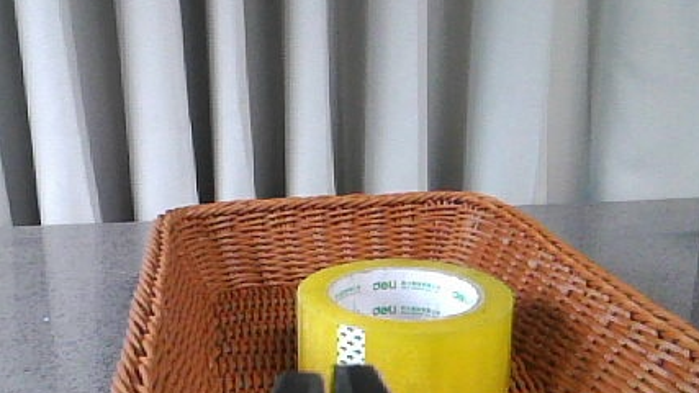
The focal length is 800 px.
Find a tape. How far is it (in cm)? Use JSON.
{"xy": [431, 323], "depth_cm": 36.5}
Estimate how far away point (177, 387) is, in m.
0.342
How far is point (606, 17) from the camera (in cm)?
73.8
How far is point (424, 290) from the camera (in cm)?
44.5
